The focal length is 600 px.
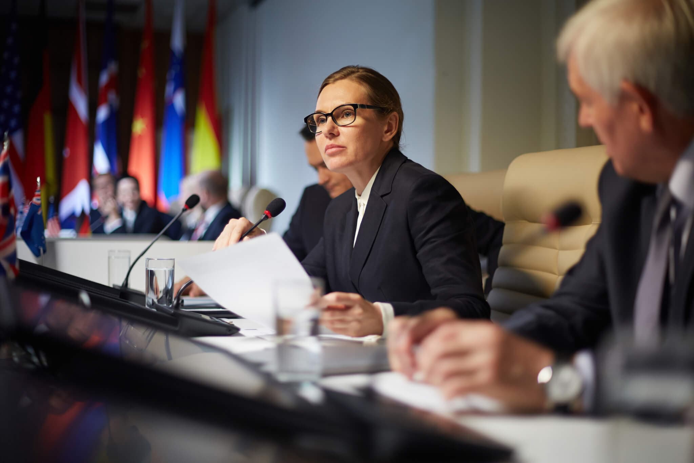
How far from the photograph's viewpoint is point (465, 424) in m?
0.51

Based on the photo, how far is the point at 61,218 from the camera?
5789 mm

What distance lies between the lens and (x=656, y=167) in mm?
720

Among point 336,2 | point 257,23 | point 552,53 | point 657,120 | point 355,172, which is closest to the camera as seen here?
point 657,120

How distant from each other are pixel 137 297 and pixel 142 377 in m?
0.91

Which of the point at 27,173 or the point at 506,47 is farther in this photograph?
the point at 27,173

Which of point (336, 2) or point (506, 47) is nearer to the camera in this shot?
point (506, 47)

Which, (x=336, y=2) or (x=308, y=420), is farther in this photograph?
(x=336, y=2)

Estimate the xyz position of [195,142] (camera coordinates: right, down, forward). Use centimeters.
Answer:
(-176, -103, 698)

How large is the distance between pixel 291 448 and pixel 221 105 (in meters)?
8.79

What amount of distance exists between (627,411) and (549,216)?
1.03ft

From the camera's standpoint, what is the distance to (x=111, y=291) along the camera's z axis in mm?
1321

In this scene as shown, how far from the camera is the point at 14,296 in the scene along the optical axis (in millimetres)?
726

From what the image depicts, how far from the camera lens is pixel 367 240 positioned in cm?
154

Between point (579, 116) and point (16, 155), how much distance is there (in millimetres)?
4667

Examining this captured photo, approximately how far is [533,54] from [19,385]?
3341 millimetres

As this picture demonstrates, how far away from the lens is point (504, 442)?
1.54ft

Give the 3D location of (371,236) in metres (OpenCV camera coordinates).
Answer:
(0.06, 0.01, 1.54)

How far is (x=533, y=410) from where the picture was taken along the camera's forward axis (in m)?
0.56

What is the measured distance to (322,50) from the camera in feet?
18.4

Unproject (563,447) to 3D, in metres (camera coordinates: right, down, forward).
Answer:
(0.17, 0.17, 0.47)

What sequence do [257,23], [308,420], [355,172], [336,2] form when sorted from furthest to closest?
[257,23], [336,2], [355,172], [308,420]

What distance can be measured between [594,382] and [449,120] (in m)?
3.21
